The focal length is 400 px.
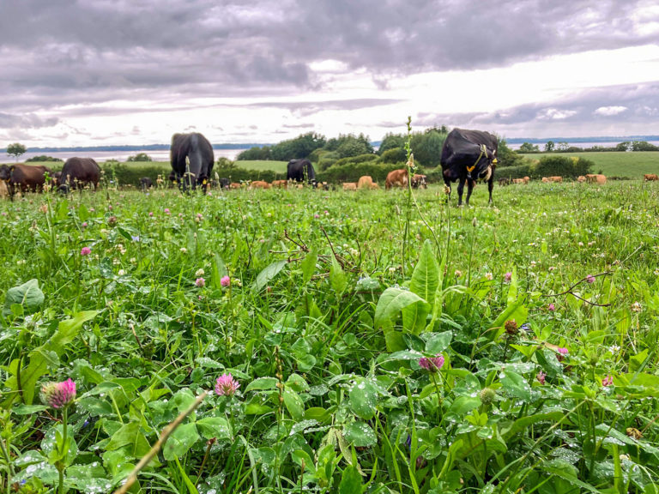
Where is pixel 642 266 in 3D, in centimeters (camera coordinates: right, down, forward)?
(315, 19, 402)

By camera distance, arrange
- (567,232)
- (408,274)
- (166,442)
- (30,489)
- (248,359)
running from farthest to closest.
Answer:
(567,232)
(408,274)
(248,359)
(166,442)
(30,489)

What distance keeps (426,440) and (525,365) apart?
463mm

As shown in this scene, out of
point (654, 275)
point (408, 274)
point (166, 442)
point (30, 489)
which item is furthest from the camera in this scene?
point (654, 275)

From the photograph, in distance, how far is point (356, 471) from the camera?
47.9 inches

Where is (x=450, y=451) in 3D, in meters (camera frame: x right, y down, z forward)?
(0.40, 0.67, 1.31)

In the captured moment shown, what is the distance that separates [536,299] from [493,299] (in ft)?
0.84

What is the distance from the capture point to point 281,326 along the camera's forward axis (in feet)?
6.64

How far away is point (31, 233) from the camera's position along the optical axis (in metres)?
4.07

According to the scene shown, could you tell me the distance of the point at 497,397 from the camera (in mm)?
1442

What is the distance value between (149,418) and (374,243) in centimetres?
313

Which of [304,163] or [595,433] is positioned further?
[304,163]

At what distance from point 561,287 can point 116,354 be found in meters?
3.07

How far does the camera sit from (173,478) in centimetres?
133

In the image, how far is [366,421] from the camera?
5.44 ft

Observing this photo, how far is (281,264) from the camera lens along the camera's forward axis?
2.49 m

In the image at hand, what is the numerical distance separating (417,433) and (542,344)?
0.66m

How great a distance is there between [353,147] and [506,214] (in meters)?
66.3

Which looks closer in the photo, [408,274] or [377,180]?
[408,274]

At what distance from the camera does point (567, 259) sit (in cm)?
436

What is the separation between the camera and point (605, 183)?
1880 centimetres

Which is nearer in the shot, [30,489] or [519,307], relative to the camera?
[30,489]

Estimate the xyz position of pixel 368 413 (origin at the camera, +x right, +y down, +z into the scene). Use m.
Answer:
(0.14, 0.59, 1.41)
